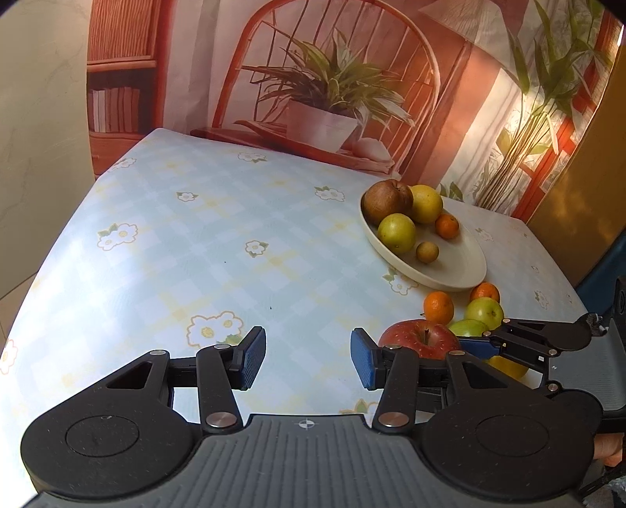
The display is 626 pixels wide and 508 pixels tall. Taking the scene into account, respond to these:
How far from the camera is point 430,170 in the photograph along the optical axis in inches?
24.23

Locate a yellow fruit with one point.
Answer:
(508, 367)

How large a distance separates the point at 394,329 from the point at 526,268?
1.391 ft

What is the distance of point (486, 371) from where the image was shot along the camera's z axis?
2.95 inches

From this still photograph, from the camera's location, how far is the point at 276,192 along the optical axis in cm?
37.0

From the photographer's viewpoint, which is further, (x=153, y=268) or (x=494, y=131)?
(x=494, y=131)

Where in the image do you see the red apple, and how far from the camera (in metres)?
(421, 338), 0.194 metres

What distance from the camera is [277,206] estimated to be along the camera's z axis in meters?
0.348

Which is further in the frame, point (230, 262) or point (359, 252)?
point (359, 252)

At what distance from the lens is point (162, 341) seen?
19.5cm

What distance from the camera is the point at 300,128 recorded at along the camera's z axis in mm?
531

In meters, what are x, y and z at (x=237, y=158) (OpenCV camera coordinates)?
(-0.103, -0.158, 0.409)

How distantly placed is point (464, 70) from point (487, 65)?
62 mm

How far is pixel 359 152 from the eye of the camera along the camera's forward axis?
56.7 cm

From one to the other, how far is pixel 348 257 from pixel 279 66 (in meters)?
0.381

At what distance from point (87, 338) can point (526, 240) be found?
769 mm

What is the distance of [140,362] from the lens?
0.262ft

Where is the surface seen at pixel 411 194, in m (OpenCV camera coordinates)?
(0.133, -0.089, 0.347)

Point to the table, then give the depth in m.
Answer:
(195,254), 0.263 m

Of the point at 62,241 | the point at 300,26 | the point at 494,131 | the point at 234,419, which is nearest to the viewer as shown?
the point at 234,419
